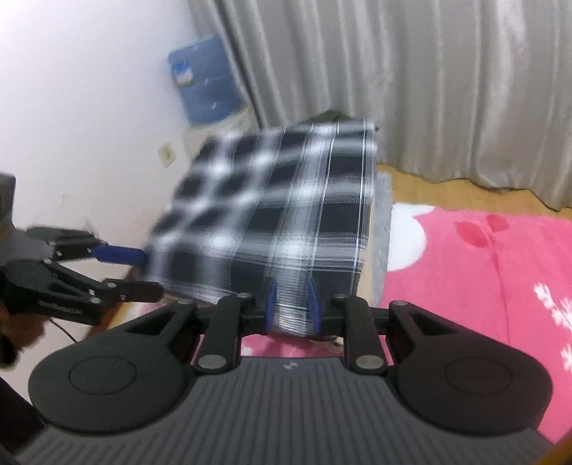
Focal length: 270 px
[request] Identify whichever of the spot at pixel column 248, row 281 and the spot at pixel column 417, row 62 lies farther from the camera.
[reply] the spot at pixel column 417, row 62
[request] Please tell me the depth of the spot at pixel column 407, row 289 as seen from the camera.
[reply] 8.4 in
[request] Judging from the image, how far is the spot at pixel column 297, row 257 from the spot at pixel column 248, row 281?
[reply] 1.5 in
